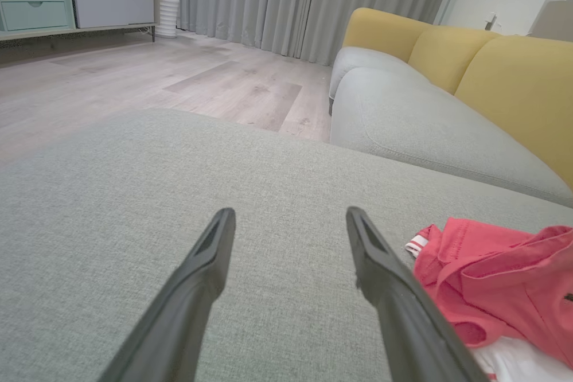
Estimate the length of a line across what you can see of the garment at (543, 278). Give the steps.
Physical span ≈ 8.6 cm
Endpoints: (528, 342), (557, 225)
Span in the image = √((557 - 528)² + (342 - 225)²) = 121 px
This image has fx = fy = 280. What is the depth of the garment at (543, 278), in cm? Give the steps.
Depth = focal length × physical span / span in the image = 280 × 8.6 / 121 = 19.9 cm
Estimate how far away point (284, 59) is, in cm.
319.6
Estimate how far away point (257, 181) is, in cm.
31.2
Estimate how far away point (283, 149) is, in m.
0.397
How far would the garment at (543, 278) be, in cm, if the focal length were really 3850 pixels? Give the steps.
Depth = focal length × physical span / span in the image = 3850 × 8.6 / 121 = 273.6 cm
